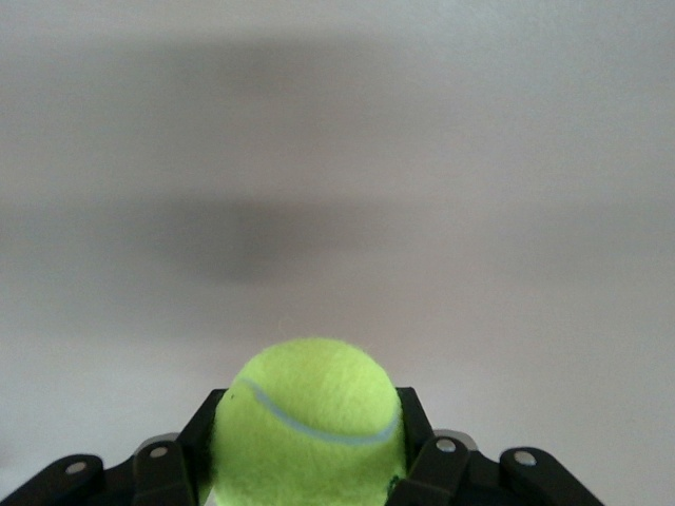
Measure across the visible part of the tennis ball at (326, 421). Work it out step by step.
Real size ≈ 5.9 cm
Opposite edges: (214, 421), (401, 421)
Size in the image = 401 - 214 = 187 px
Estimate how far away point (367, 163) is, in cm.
28.6
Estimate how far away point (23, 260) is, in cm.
34.9
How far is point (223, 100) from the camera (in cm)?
27.1
